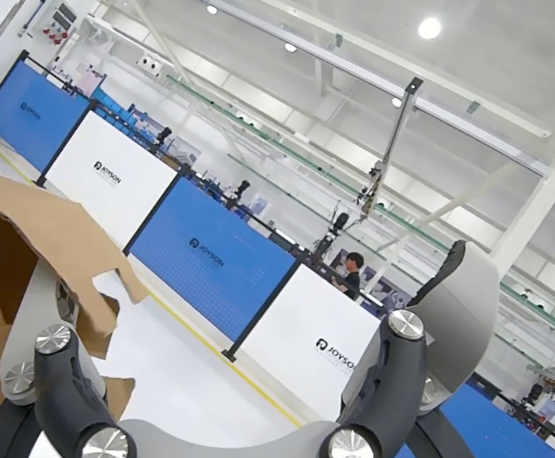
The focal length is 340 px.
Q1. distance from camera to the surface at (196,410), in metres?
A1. 1.895

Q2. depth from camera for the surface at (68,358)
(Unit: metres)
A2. 0.078

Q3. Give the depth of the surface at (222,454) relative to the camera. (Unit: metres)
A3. 0.062

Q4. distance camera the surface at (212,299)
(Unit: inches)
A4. 110.1

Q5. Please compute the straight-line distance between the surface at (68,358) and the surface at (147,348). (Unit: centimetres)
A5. 228.3

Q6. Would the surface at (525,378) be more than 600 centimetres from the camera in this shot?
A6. No

